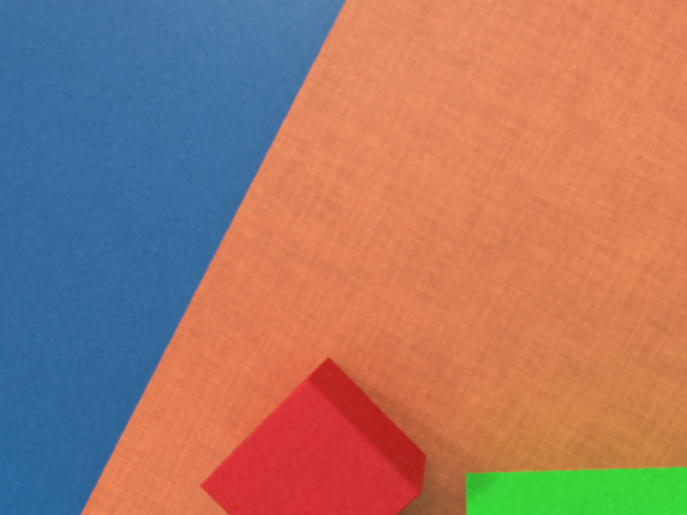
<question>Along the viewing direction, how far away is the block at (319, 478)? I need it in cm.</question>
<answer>Its depth is about 21.2 centimetres.</answer>
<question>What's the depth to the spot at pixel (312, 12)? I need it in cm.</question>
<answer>Close to 24.5 centimetres.</answer>
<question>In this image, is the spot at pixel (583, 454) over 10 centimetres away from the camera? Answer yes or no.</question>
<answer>Yes.</answer>
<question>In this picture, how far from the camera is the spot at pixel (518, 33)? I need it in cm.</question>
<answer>Looks like 23.8 centimetres.</answer>
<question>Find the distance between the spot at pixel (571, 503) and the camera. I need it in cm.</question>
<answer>The camera is 21.3 centimetres from the spot at pixel (571, 503).</answer>
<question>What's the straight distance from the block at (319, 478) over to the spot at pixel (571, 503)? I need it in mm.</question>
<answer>They're about 55 millimetres apart.</answer>
